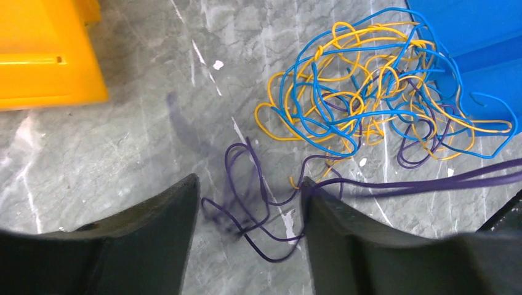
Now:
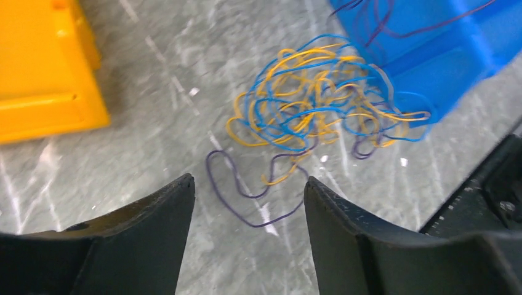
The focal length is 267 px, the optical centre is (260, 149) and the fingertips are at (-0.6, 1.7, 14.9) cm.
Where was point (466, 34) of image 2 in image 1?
out of view
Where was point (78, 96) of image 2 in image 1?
[64, 60]
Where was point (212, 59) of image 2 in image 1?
[244, 24]
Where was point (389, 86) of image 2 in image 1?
[459, 83]
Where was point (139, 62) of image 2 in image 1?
[152, 18]
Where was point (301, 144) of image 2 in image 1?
[343, 145]
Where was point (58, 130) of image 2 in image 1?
[39, 103]
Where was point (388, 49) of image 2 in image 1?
[463, 37]
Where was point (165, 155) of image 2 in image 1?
[176, 142]
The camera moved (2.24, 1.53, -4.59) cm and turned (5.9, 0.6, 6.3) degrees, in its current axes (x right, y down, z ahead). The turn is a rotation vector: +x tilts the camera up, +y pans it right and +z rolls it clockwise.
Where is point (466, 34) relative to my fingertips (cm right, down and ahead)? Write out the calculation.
In image 1: out of view, so can't triangulate
Depth ≈ 19.9 cm
Right of the camera ≈ 15.6 cm
Down from the camera ≈ -8.7 cm
Offset = (right, down, depth) − fingertips = (15.6, -8.7, 19.9) − (-0.6, 1.7, 14.9) = (16.2, -10.4, 5.0) cm
Would the fingertips close on that exact spot? no
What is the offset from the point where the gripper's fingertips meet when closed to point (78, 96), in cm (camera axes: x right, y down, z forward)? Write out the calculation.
In image 1: (64, 60)
Lens distortion: small
With the camera's turn undone = (64, 60) rotated by (-5.9, -0.6, -6.3) degrees = (58, 111)
Parallax in x = 58 − 78 = -20 px
Pixels from centre = 58 − 260 = -202 px
Depth = (focal length × move right − pixels from centre × move ahead) / parallax = (267 × 2.24 − (-202) × (-4.59)) / (-20) = (598.08 − 927.18) / (-20) = -329.1 / (-20) = 16.5 cm
Right of the camera = (x − centre x) × depth / focal length = (78 − 260) × 16.5 / 267 = -11.2 cm
Down from the camera = (y − centre y) × depth / focal length = (96 − 149) × 16.5 / 267 = -3.3 cm
Offset = (right, down, depth) − fingertips = (-11.2, -3.3, 16.5) − (-0.6, 1.7, 14.9) = (-10.6, -5.0, 1.6) cm
Would the fingertips close on that exact spot? no
